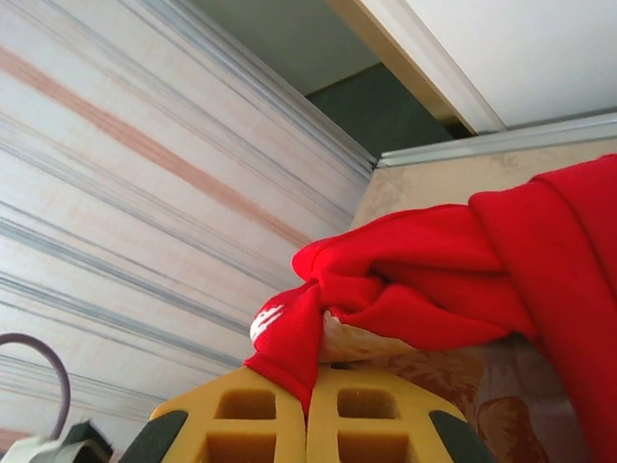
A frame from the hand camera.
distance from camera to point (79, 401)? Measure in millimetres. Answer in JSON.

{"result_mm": 649}

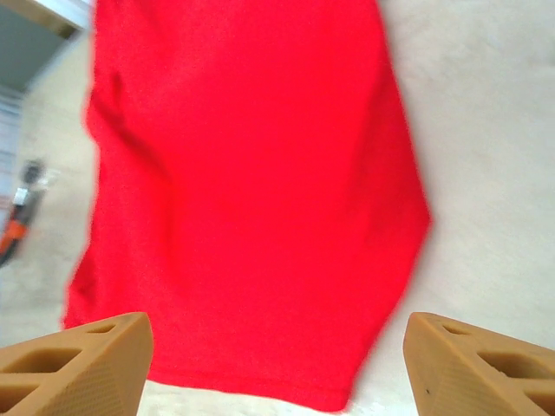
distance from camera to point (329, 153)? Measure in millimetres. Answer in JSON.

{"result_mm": 258}

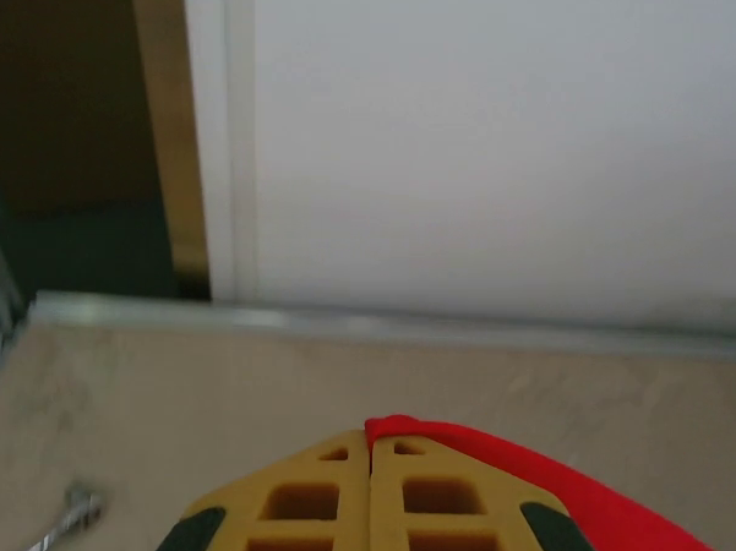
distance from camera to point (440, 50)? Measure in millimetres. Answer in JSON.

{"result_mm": 479}

